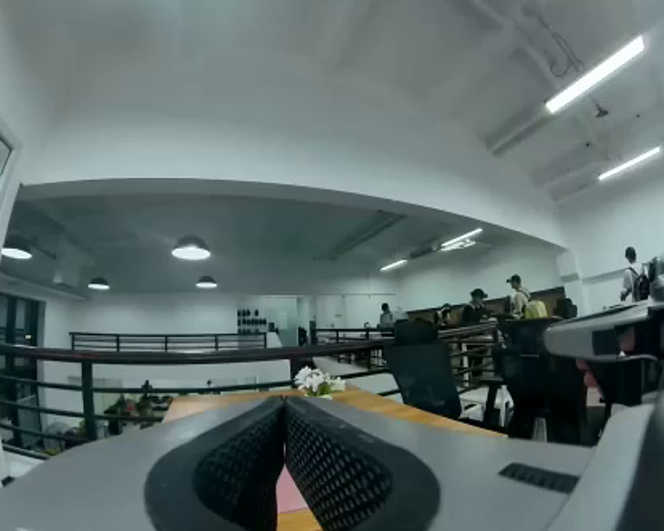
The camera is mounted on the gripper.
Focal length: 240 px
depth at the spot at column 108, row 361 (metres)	1.023
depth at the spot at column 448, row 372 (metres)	1.601
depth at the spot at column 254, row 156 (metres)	1.771
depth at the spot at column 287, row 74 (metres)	2.185
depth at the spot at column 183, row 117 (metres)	1.598
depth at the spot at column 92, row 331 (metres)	4.319
